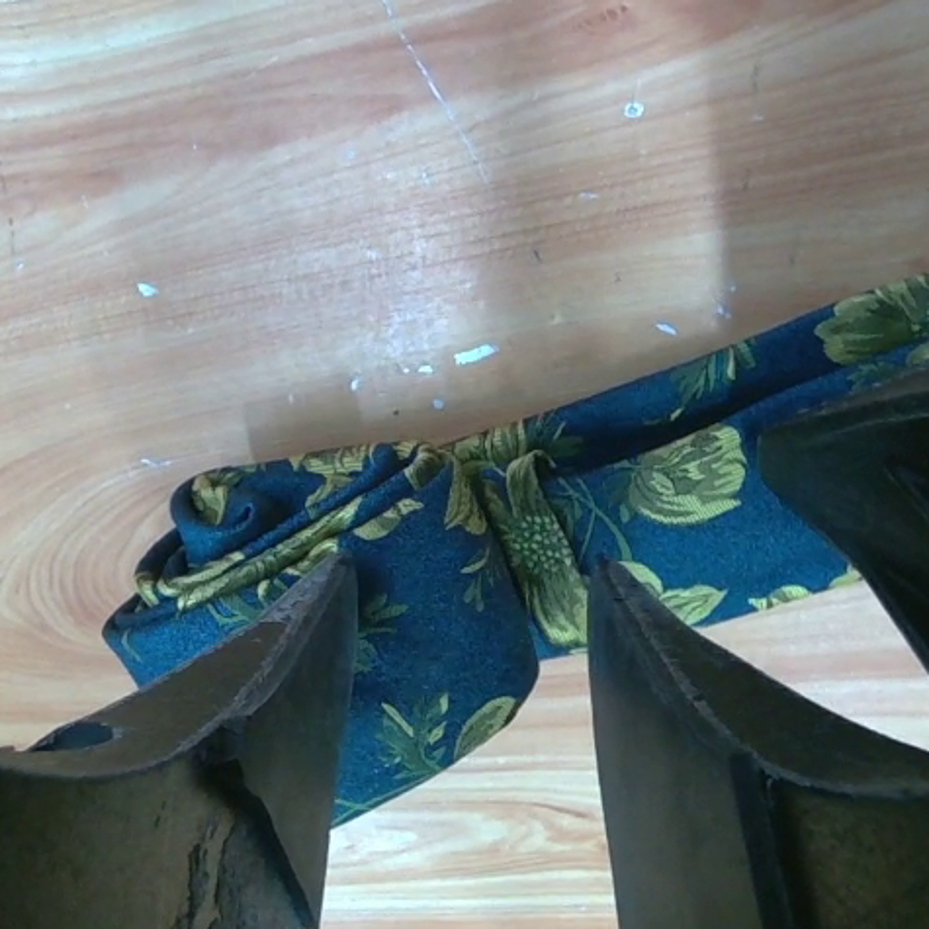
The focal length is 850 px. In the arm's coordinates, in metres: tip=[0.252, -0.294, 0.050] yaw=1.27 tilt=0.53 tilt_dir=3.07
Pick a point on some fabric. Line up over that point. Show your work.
Fabric: at (474, 523)
Spot straight below the gripper: (473, 573)
Gap right in the picture ≈ 0.000 m
Gap up in the picture ≈ 0.007 m
Picture right, in the arm's axes = (cos(yaw), sin(yaw)) = (cos(1.27), sin(1.27)) = (0.296, 0.955)
Picture up, in the arm's axes = (-sin(yaw), cos(yaw)) = (-0.955, 0.296)
Move = gap right · picture right + gap up · picture up = 0.000 · (0.296, 0.955) + 0.007 · (-0.955, 0.296) = (-0.007, 0.002) m
Goal = tip + move = (0.252, -0.294) + (-0.007, 0.002) = (0.245, -0.292) m
Length of the move = √((-0.007)² + 0.002²) = 0.007 m
Lined up to begin with (within 0.02 m)? 0.007 < 0.02, so yes
